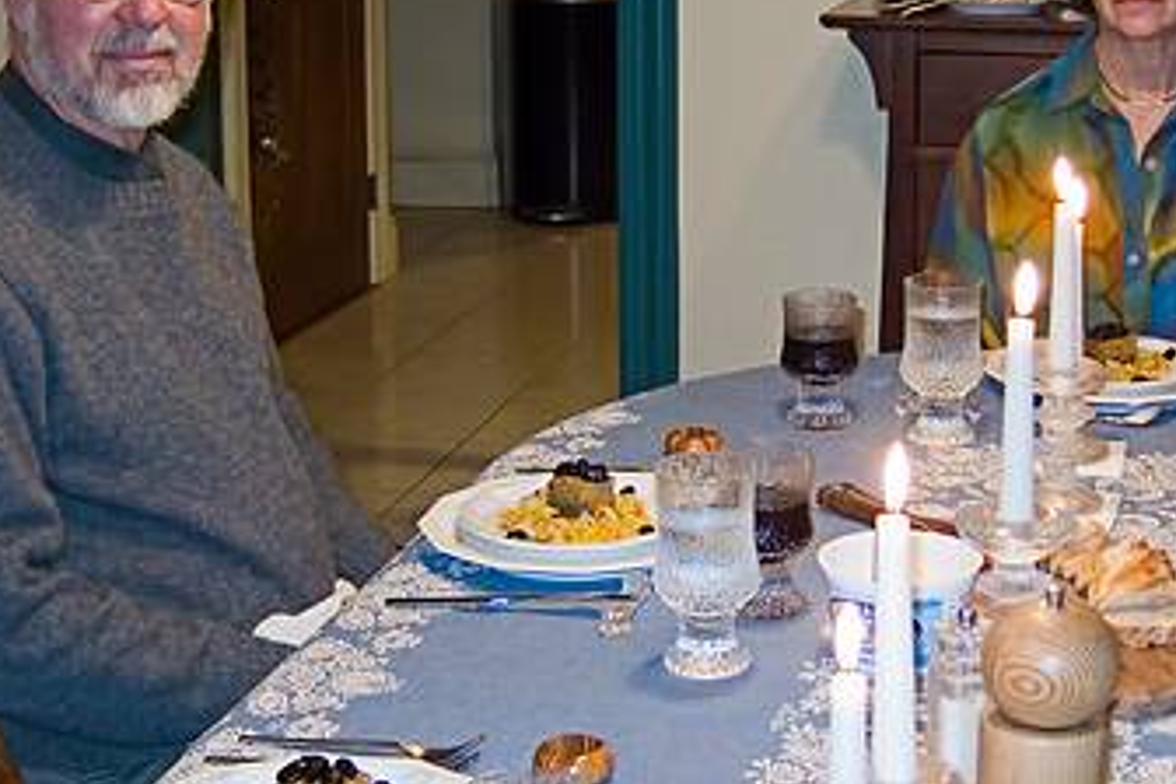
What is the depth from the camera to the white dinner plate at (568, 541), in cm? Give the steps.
Opposite edges: (457, 527), (656, 523)
True size across the line of sight ≈ 16.5 cm
Apparent size = √((656 − 457)² + (527 − 523)²) = 199 px
Focal length ≈ 2680 px
Distance from the camera = focal length × true size / apparent size = 2680 × 16.5 / 199 = 222.2 cm
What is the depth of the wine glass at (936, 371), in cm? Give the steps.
Opposite edges: (948, 273), (936, 447)
True size across the line of sight ≈ 16.6 cm
Apparent size = √((948 − 936)² + (447 − 273)²) = 174 px
Distance from the camera = focal length × true size / apparent size = 2680 × 16.6 / 174 = 255.7 cm
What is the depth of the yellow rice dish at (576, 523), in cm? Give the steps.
Opposite edges: (499, 513), (653, 522)
True size across the line of sight ≈ 12.8 cm
Apparent size = √((653 − 499)² + (522 − 513)²) = 154 px
Distance from the camera = focal length × true size / apparent size = 2680 × 12.8 / 154 = 222.8 cm
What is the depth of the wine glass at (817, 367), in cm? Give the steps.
Opposite edges: (824, 285), (818, 431)
True size across the line of sight ≈ 14.8 cm
Apparent size = √((824 − 818)² + (431 − 285)²) = 146 px
Distance from the camera = focal length × true size / apparent size = 2680 × 14.8 / 146 = 271.7 cm
